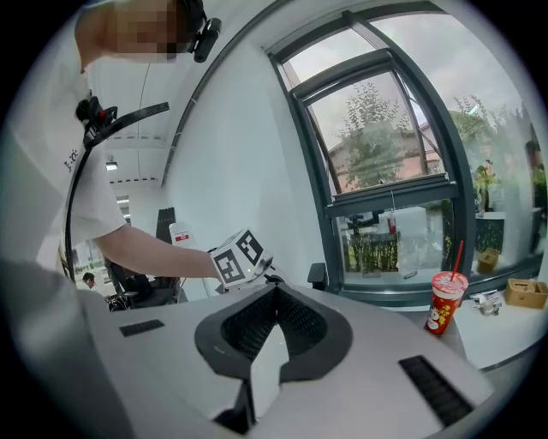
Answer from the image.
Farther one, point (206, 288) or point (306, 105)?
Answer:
point (206, 288)
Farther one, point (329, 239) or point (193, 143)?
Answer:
point (193, 143)
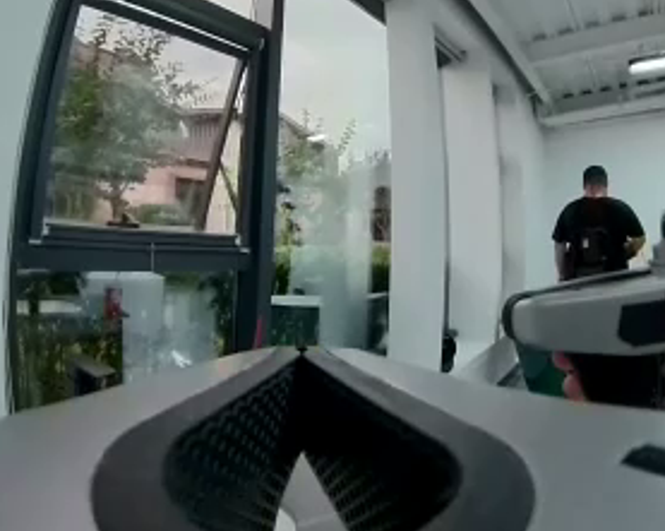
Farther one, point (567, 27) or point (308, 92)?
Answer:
point (567, 27)
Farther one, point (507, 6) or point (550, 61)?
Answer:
point (550, 61)
